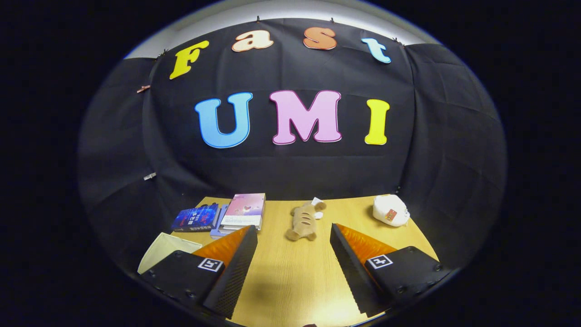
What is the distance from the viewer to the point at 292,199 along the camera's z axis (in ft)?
2.931

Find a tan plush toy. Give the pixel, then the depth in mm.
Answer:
[303,222], 550 mm

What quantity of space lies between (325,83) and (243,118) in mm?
456

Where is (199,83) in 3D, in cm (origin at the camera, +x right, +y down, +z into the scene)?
(-54.3, -55.8, 57.0)

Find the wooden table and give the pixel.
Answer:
(290, 277)

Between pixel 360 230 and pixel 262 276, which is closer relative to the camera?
pixel 262 276

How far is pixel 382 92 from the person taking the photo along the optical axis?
615 mm

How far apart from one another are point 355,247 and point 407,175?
1.046 metres

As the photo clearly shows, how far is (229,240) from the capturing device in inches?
4.20

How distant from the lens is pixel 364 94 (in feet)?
2.050

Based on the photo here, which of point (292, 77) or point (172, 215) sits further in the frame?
point (172, 215)

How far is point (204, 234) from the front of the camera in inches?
20.83

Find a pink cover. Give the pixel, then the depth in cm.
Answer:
[244,212], 57.8 cm

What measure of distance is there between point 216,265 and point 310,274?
1.442 ft

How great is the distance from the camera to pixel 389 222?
1.573 feet

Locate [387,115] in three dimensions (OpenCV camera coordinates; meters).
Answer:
(0.522, -0.348, 0.673)

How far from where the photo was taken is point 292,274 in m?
0.361

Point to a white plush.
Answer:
[390,210]

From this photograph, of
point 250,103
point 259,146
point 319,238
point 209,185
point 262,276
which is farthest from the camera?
point 209,185

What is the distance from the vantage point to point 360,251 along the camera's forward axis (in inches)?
3.43

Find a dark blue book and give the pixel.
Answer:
(195,218)

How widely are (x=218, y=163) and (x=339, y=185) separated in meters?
0.734
